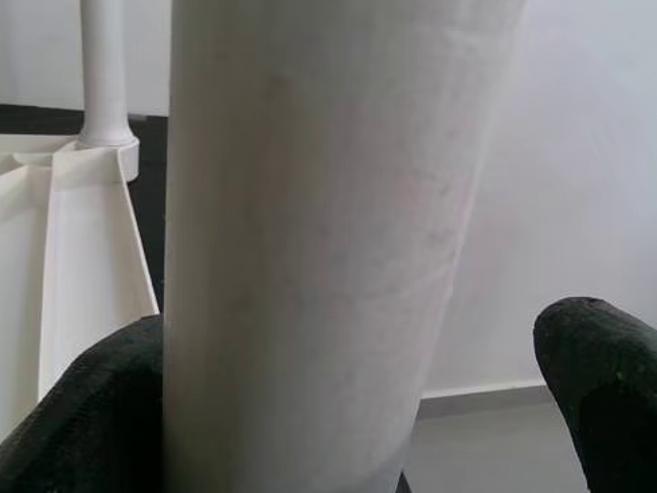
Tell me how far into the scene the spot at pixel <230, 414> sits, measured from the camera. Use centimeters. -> About 6.2cm.
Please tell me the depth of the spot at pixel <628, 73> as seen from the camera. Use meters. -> About 0.831m from the camera.
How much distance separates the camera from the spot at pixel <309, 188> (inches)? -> Around 2.1in.
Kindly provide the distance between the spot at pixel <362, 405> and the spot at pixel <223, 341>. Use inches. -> approx 0.7in
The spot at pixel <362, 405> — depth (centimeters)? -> Somewhere near 6.3cm.
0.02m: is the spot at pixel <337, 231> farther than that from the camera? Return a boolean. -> True
